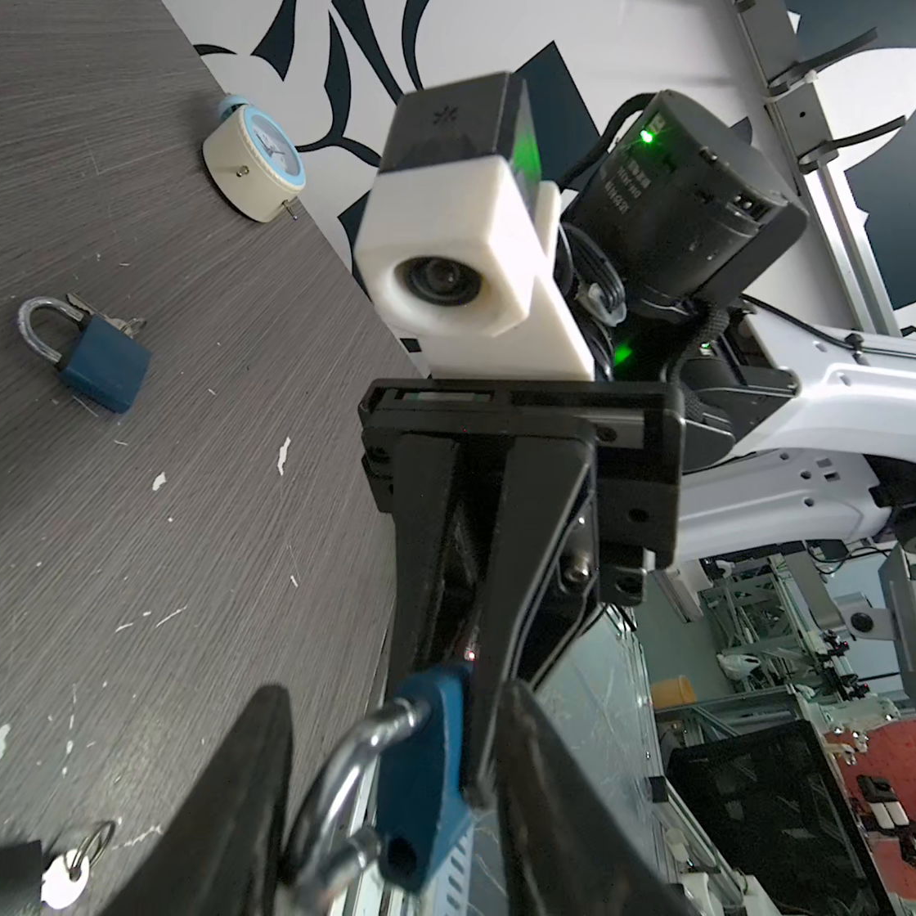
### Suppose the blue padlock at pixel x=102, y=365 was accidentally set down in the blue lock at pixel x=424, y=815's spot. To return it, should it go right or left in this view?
left

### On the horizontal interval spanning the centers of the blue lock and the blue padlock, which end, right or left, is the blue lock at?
right

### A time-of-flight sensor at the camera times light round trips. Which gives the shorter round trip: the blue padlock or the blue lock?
the blue lock

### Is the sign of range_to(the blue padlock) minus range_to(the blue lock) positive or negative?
positive

